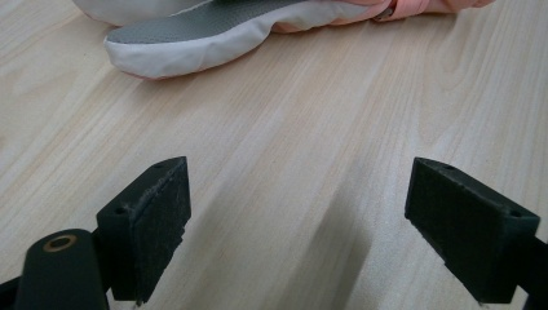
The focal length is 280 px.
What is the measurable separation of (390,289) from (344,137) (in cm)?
6.8

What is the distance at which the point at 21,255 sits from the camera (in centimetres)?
10.6

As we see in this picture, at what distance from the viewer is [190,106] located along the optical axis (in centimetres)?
13.5

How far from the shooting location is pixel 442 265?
117mm

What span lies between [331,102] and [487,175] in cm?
8.3

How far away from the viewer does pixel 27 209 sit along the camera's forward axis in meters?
0.112

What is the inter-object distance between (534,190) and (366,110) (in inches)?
3.48

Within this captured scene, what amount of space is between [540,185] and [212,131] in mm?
161

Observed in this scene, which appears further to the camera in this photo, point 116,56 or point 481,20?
point 481,20

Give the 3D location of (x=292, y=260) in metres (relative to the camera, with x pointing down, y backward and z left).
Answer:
(0.042, -0.113, -0.007)

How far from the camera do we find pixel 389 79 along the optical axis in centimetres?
15.2

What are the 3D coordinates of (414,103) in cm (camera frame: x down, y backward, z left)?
(-2.7, -14.7, -7.4)

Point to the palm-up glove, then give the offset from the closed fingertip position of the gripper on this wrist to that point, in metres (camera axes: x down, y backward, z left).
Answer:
(195,39), offset (-0.057, -0.005, 0.043)

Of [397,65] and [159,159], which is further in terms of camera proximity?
[397,65]

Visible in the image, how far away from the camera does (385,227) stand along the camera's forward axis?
12.1 centimetres

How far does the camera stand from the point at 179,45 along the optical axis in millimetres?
115

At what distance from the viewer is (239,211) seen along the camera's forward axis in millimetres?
119

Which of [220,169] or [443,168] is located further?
[220,169]
